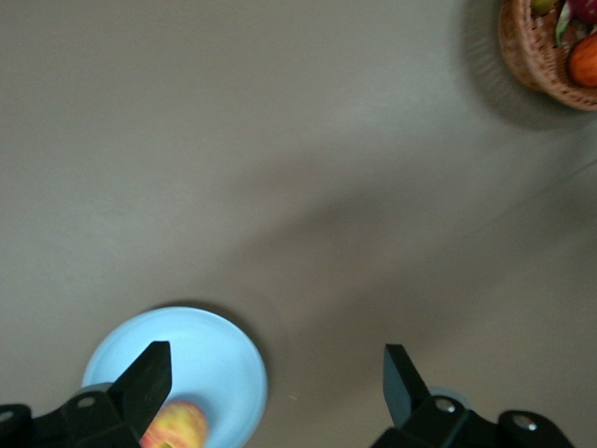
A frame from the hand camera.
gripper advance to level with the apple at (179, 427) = 8.1 inches
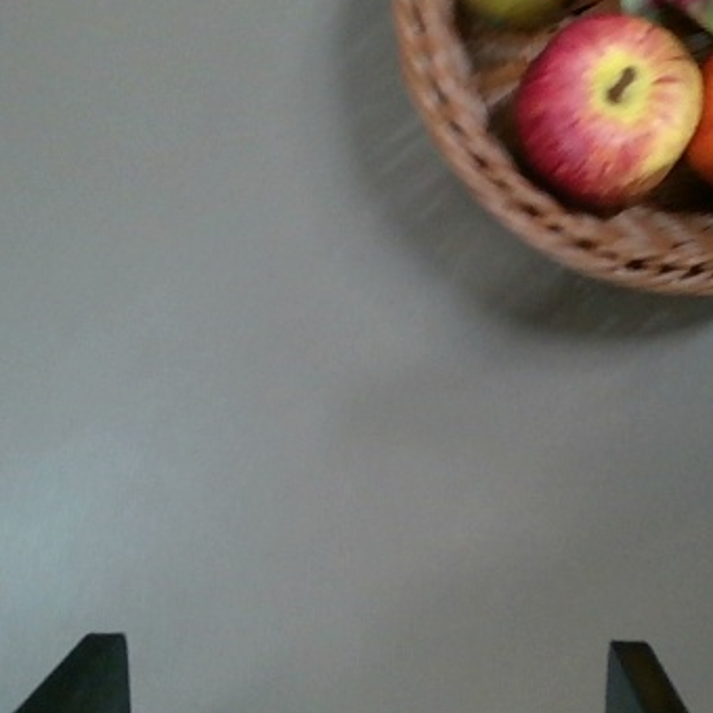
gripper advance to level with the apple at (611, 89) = 6.2 inches
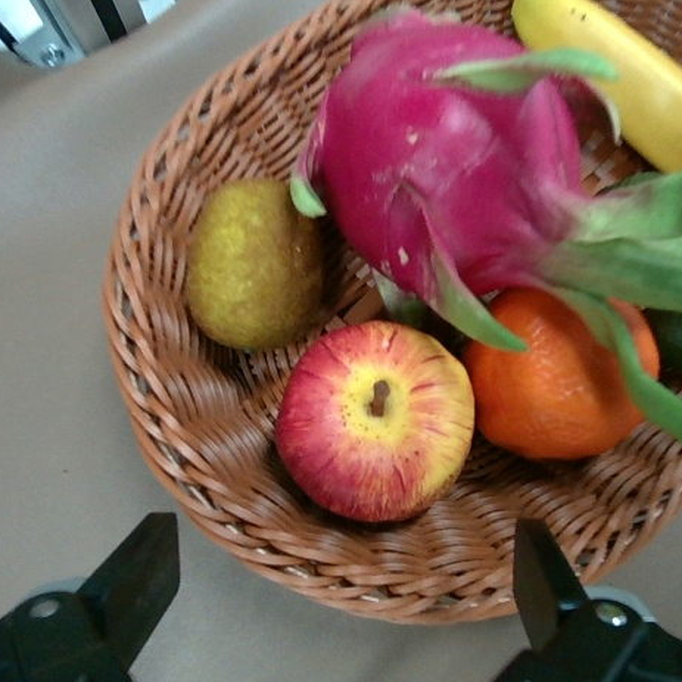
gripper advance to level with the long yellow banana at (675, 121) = 4.4 inches
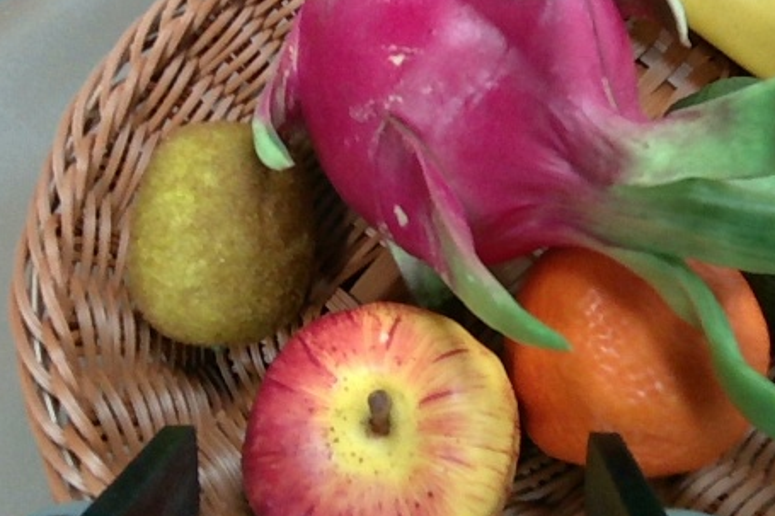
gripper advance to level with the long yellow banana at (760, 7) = 3.2 inches
